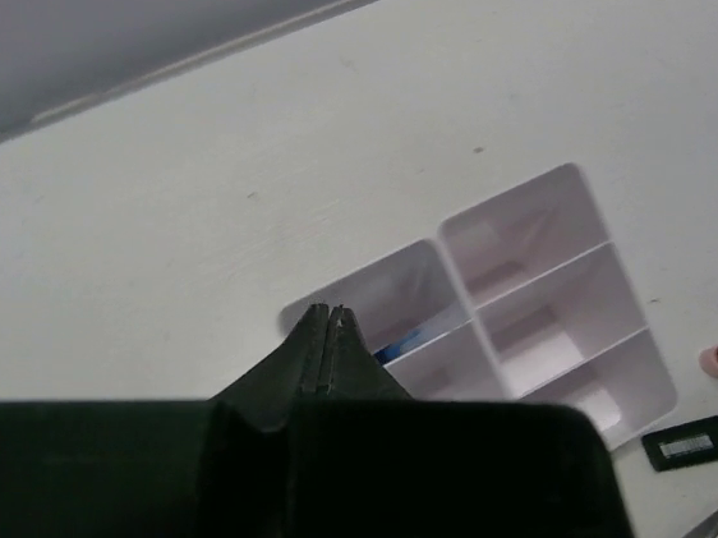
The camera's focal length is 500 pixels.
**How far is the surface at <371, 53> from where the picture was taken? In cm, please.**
Approximately 50.1 cm.

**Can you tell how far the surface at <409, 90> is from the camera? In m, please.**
It's 0.481 m away.

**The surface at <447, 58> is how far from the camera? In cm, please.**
About 49.6 cm.

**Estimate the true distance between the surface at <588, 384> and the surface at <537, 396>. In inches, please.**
My estimate is 1.6 in.

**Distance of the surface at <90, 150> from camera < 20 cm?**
No

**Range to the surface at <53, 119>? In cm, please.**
48.9 cm, roughly.

